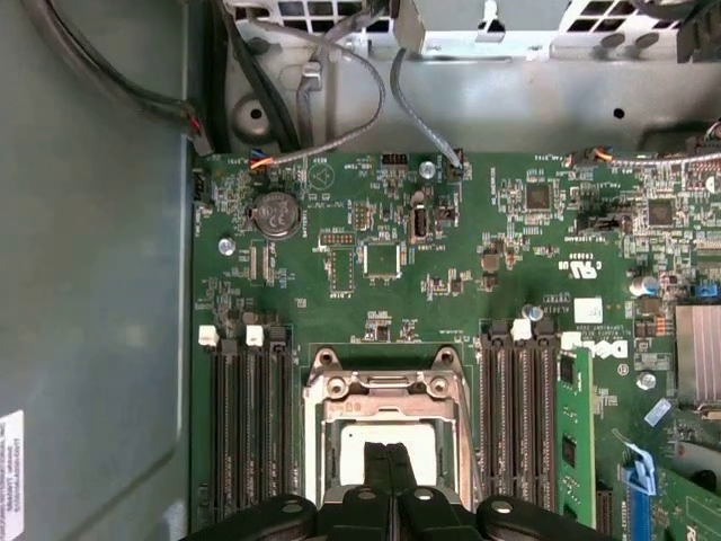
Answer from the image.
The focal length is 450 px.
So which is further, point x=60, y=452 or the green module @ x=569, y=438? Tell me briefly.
I think the green module @ x=569, y=438.
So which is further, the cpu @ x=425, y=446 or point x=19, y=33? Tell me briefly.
I think the cpu @ x=425, y=446.
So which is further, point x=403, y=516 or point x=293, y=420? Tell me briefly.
I think point x=293, y=420.
